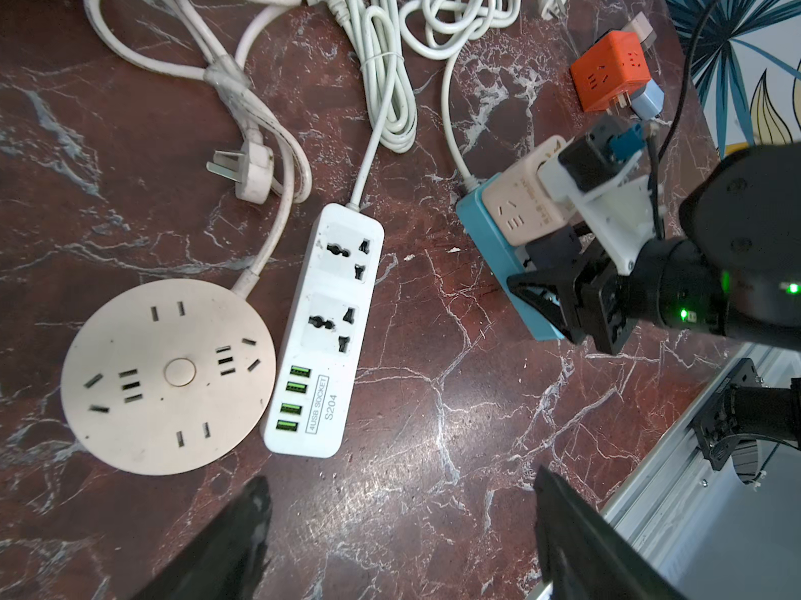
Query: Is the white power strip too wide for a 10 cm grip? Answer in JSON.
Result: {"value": false}
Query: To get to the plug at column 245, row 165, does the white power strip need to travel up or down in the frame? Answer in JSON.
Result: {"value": "up"}
